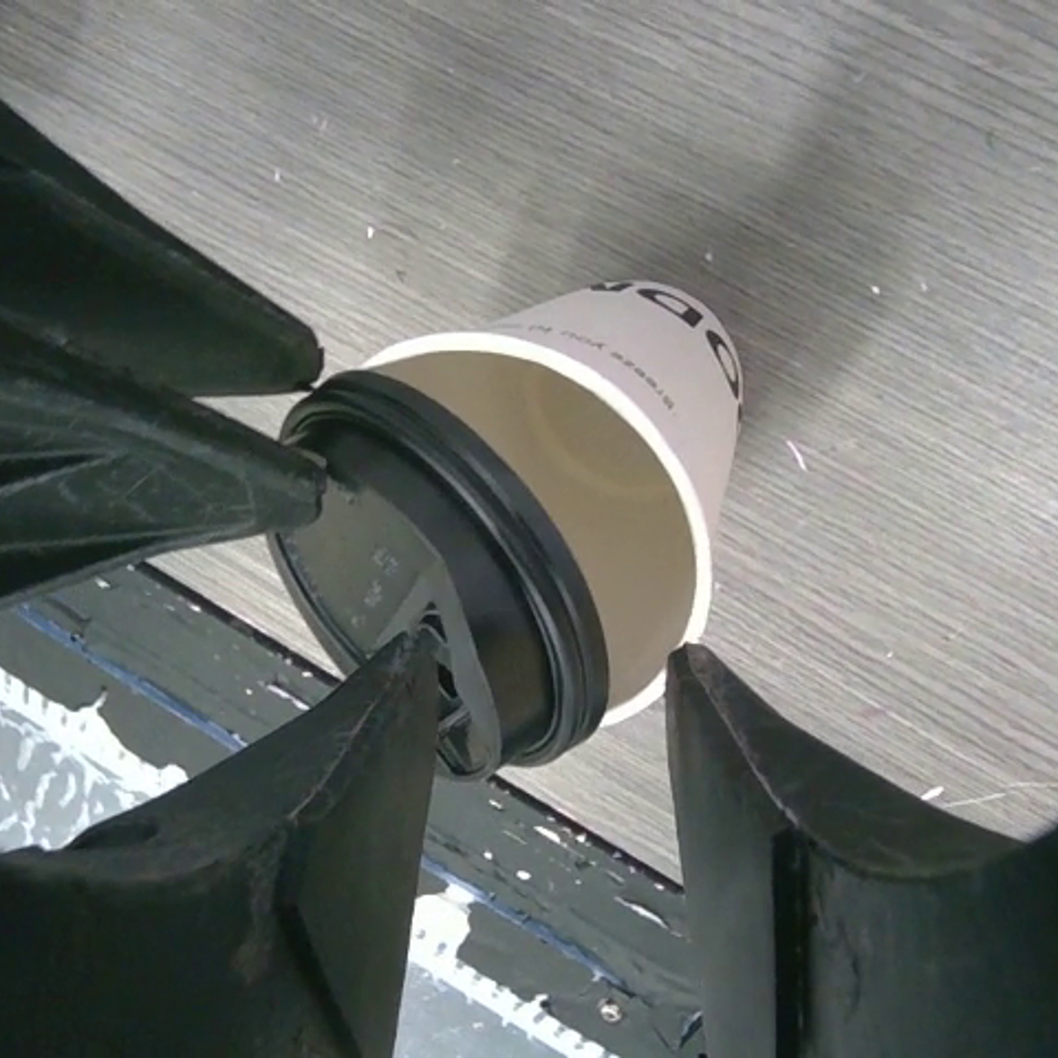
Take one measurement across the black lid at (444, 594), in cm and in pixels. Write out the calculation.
Actual size: about 8.1 cm
Edge pixels: (300, 401), (563, 752)
Size in the image = sqrt((563 - 300)^2 + (752 - 401)^2) = 439 px
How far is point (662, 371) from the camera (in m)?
0.197
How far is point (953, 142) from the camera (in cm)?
22.7
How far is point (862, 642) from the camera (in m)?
0.294
